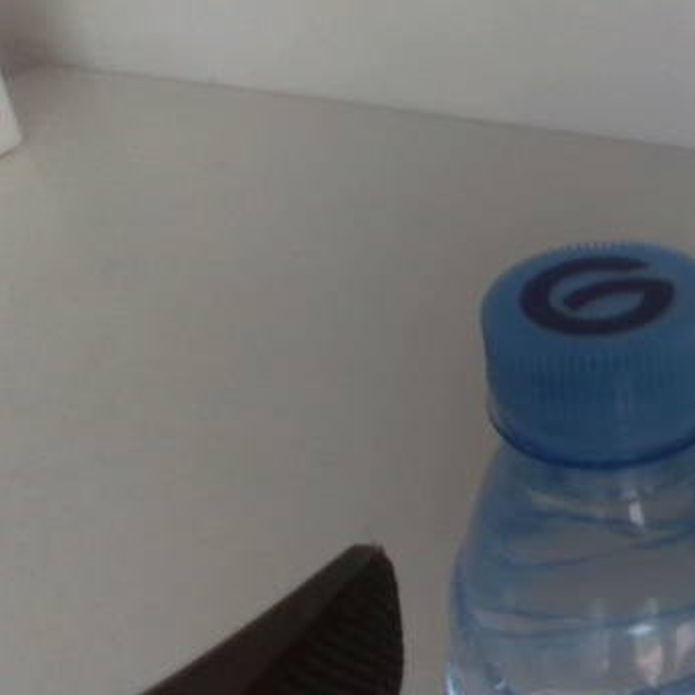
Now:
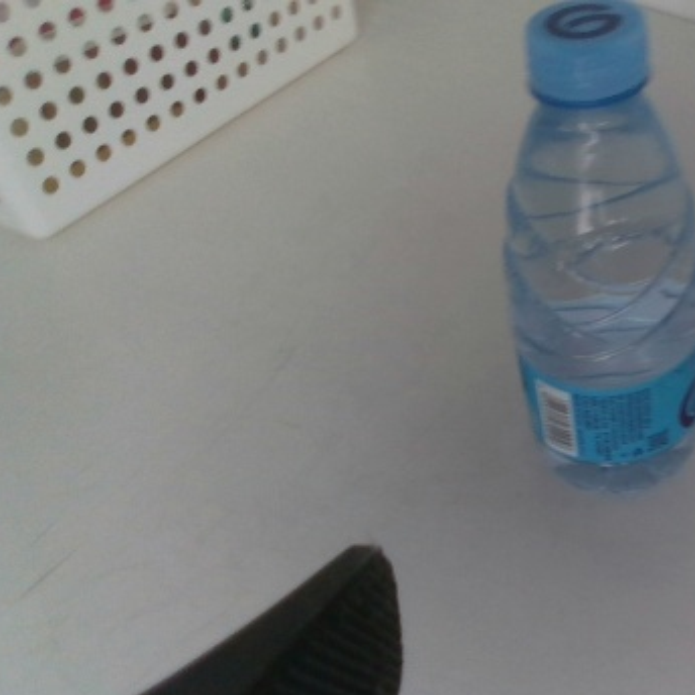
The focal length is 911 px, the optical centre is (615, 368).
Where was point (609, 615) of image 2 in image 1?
[258, 529]
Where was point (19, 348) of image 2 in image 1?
out of view
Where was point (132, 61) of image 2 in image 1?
out of view
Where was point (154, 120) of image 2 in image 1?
out of view
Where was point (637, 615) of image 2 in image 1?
[287, 524]
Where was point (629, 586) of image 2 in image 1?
[281, 505]
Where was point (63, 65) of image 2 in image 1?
out of view
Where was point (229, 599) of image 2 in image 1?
out of view
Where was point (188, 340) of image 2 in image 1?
out of view
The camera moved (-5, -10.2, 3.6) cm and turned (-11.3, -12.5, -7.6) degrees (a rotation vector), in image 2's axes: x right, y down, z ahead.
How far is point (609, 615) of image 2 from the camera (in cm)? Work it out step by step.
Match in image 1: (258, 529)
Lens distortion: small
Without the rotation = (258, 529) rotated by (11.3, 12.5, 7.6) degrees = (470, 311)
Disparity in y = 311 - 615 = -304 px
Pixels from centre = 311 - 368 = -57 px
Depth = (focal length · move down - pixels from centre · move ahead) / disparity = (911 · (-10.2) - (-57) · 3.6) / (-304) = (-9292.2 - (-205.2)) / (-304) = -9087 / (-304) = 29.9 cm
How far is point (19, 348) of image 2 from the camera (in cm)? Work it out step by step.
Match in image 1: out of view, so can't triangulate
Estimated depth ≈ 41.5 cm
